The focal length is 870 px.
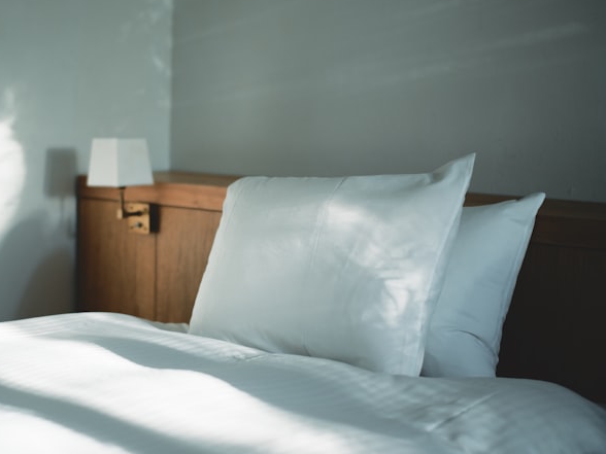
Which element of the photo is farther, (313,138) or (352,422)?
(313,138)

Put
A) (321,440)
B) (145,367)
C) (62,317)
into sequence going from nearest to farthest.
1. (321,440)
2. (145,367)
3. (62,317)

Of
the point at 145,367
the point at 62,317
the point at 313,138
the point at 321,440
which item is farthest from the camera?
the point at 313,138

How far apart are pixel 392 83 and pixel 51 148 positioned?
127cm

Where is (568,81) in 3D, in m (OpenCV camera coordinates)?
(0.66, -0.36, 2.23)

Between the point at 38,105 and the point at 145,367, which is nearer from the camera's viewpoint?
the point at 145,367

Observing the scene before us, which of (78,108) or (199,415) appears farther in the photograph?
(78,108)

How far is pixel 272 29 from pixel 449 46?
0.75 meters

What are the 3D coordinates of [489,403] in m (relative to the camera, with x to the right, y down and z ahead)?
(0.29, 0.28, 1.42)

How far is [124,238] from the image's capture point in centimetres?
297

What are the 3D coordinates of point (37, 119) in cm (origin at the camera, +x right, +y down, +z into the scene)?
(-95, -38, 302)

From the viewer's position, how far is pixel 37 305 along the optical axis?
310cm

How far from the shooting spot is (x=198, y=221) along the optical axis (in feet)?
8.83

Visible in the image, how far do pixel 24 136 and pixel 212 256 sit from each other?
4.15 ft

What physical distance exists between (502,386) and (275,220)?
65 centimetres

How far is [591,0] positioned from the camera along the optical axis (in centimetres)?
217

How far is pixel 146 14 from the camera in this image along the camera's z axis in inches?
130

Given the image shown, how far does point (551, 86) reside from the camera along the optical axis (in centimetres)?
226

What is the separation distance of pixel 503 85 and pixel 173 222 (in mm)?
1097

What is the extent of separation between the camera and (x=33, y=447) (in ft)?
3.91

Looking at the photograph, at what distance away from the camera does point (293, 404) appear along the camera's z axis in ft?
4.64

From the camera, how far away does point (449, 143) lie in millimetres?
2487

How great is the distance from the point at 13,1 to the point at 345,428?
223 centimetres
